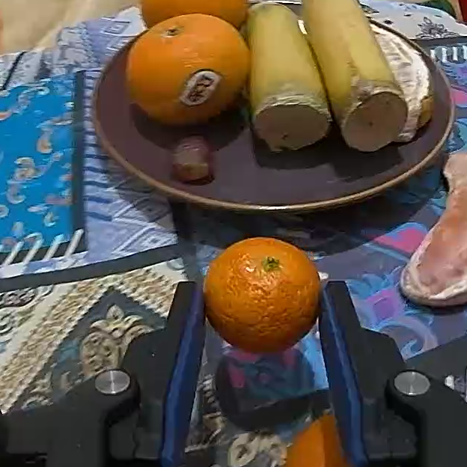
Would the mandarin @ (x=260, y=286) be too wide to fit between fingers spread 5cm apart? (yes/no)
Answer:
no
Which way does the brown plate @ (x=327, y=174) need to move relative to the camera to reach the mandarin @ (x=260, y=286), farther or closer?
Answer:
closer
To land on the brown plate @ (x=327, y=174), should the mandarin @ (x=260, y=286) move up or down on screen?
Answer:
up
